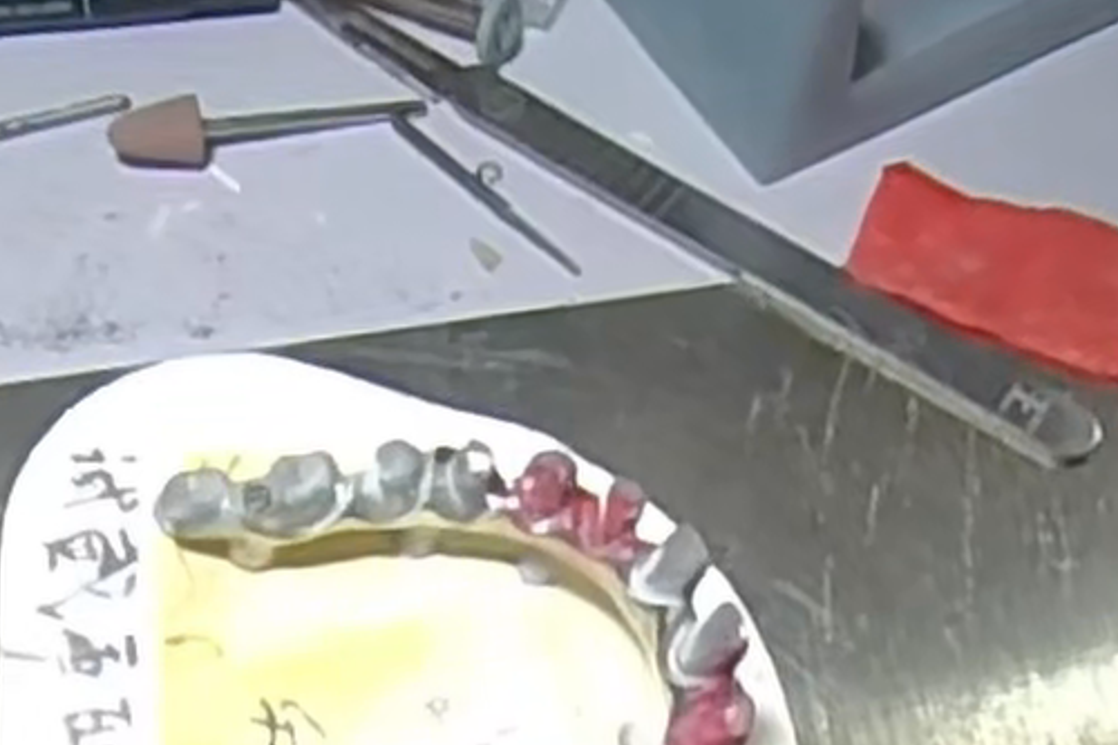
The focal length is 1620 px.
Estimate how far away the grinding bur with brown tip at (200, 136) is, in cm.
23.7
